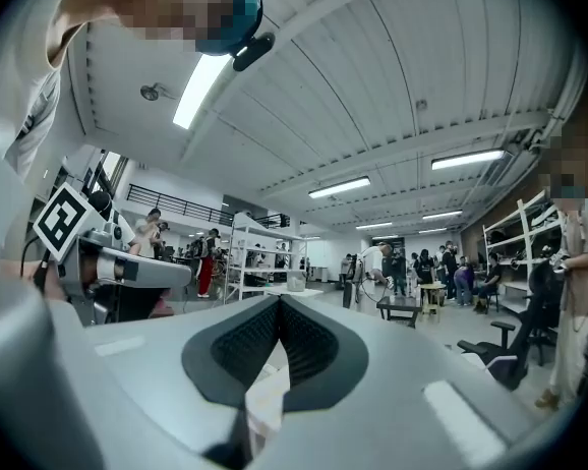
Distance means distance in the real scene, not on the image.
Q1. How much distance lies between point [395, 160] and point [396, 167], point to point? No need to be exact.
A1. Just about 24 cm.

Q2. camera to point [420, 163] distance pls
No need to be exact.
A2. Around 219 cm.

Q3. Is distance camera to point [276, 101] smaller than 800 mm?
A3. No.

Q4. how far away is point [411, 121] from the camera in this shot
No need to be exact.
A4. Estimated at 141 cm.

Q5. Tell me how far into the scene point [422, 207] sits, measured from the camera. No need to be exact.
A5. Estimated at 400 cm.

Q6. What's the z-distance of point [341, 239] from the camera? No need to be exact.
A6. I'd estimate 563 cm.

